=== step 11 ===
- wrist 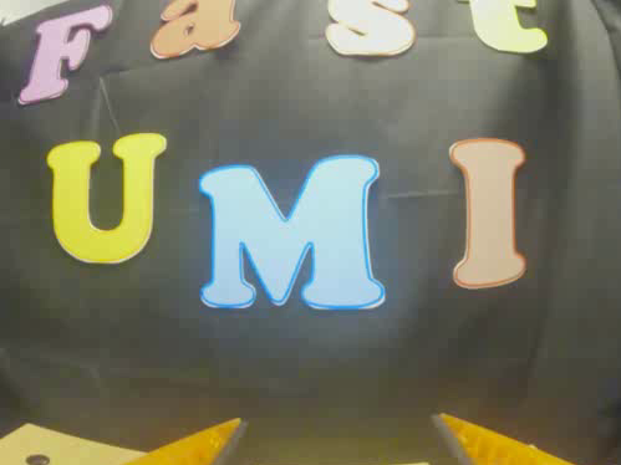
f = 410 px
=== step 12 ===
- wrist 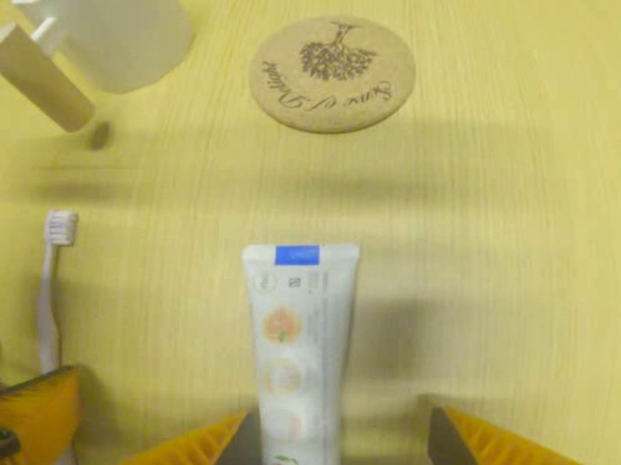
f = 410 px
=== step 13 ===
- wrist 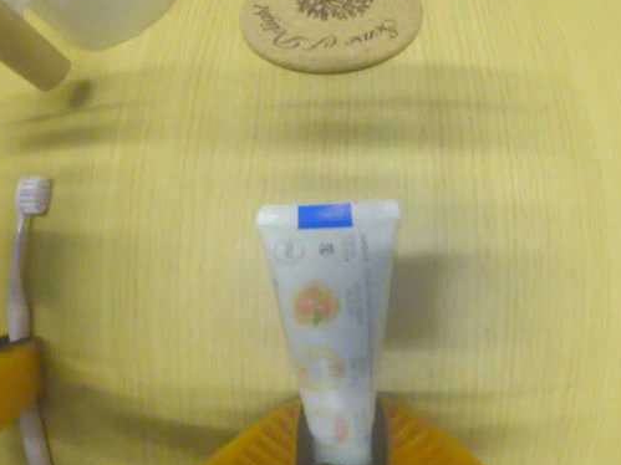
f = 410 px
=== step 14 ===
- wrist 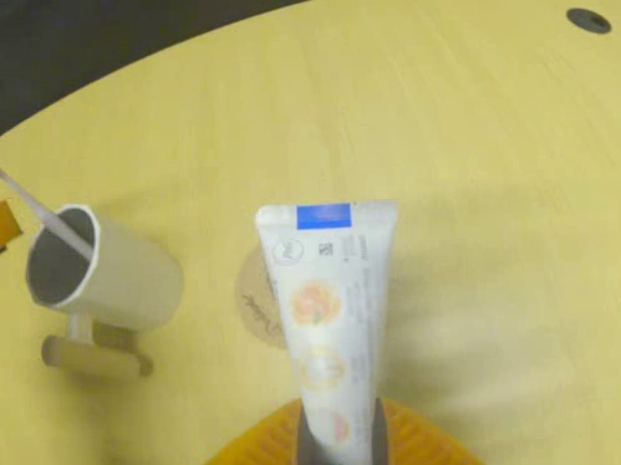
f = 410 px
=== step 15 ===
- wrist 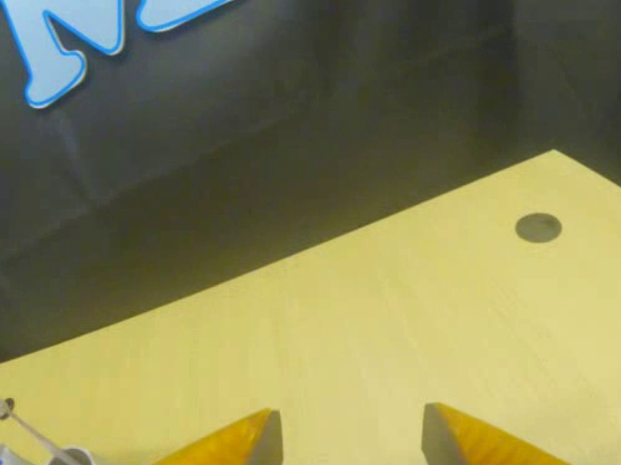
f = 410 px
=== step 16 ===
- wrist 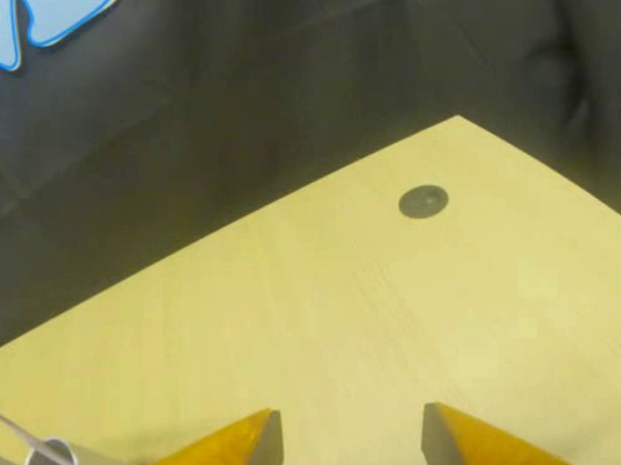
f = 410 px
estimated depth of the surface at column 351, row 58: 0.496 metres
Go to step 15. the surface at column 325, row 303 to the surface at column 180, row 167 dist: 0.261 metres
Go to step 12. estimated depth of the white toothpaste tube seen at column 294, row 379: 0.136 metres
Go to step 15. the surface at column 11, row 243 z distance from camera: 0.522 metres
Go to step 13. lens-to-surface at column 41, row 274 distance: 0.165 metres
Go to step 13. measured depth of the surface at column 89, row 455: 0.144 metres
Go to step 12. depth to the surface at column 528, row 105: 0.188 metres
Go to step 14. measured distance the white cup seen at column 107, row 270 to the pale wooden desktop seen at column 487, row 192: 0.252 metres
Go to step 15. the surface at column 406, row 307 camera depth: 0.384 metres
